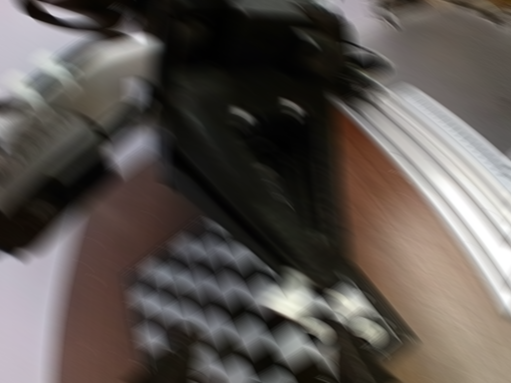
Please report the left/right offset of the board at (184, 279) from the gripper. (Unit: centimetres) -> 10.5 centimetres to the left
